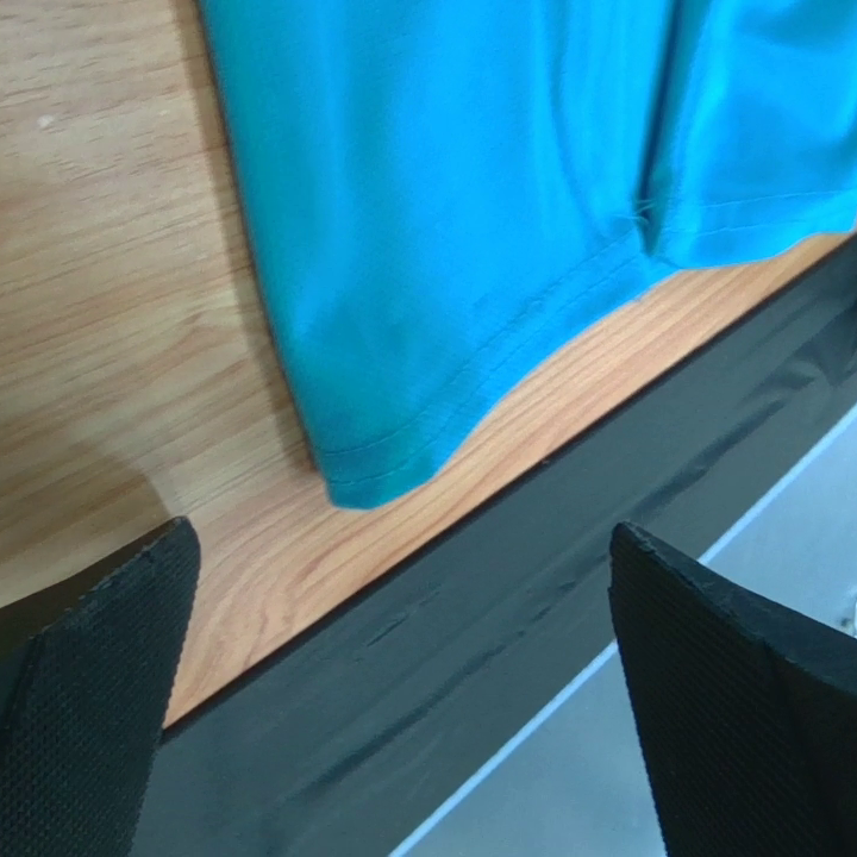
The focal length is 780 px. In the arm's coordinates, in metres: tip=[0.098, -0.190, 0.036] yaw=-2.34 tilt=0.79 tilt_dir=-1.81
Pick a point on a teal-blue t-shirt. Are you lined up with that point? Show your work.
Teal-blue t-shirt: pixel (507, 152)
Where the gripper would land, going straight down: (314, 473)
Error right in the image ~ 0.057 m
Error up in the image ~ 0.061 m
Image right, in the arm's axes = (cos(yaw), sin(yaw)) = (cos(-2.34), sin(-2.34)) = (-0.696, -0.718)
Image up, in the arm's axes = (-sin(yaw), cos(yaw)) = (0.718, -0.696)
Move = error right * image right + error up * image up = 0.057 * (-0.696, -0.718) + 0.061 * (0.718, -0.696) = (0.004, -0.083) m
New position = tip + move = (0.098, -0.190) + (0.004, -0.083) = (0.102, -0.273) m
Distance to move = sqrt(0.004**2 + (-0.083)**2) = 0.083 m
Lined up (within 0.02 m)? 0.083 >= 0.02, so no
